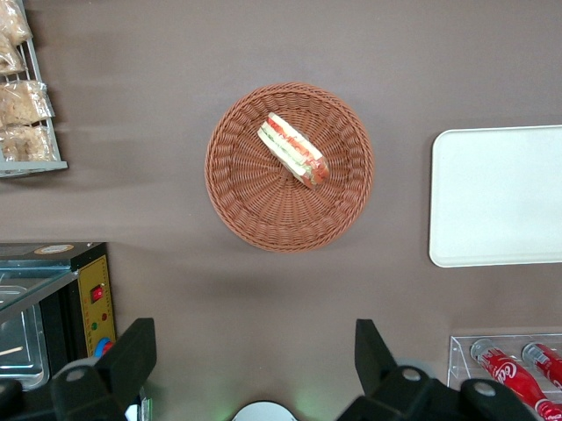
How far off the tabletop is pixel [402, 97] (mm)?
Its height is 0 millimetres.
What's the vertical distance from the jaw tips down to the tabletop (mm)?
The tips are 501 millimetres up.
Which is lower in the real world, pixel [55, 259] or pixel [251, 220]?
Pixel [251, 220] is lower.
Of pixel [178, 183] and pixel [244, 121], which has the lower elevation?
Pixel [178, 183] is lower.
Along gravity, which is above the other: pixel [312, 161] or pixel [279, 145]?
It's pixel [312, 161].
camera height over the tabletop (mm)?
The camera is at 652 millimetres.
